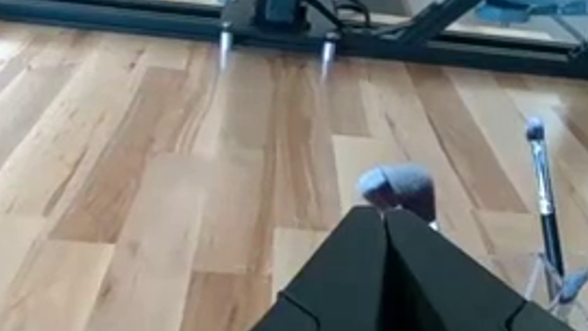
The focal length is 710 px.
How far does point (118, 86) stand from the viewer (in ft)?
2.002

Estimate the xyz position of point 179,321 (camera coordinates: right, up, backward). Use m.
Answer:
(-0.056, -0.076, -0.355)

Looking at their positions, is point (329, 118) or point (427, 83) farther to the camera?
point (427, 83)

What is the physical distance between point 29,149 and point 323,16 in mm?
375

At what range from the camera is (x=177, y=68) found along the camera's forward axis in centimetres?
66.2

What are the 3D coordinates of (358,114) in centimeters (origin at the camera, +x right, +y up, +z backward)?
(5.6, 4.5, -61.0)

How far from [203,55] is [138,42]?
0.070 meters

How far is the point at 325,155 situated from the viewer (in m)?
0.534

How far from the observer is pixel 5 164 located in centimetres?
47.3

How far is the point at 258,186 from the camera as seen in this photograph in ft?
1.585

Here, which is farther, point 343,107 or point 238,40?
point 238,40

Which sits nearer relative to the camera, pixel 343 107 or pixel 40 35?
pixel 343 107

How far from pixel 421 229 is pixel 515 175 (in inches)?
18.33

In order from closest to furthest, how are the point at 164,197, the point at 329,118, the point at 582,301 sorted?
the point at 582,301, the point at 164,197, the point at 329,118

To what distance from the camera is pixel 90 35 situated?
72.0 centimetres

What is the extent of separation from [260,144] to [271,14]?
244 millimetres

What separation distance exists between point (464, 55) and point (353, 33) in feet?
0.411

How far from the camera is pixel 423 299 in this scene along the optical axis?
0.260 feet

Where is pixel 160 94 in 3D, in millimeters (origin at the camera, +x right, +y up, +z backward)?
(-113, 61, -605)

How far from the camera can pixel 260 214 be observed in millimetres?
449

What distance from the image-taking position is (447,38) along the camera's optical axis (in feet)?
2.573

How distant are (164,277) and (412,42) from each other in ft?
1.512

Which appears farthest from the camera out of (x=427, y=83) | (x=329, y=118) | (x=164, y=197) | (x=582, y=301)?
(x=427, y=83)
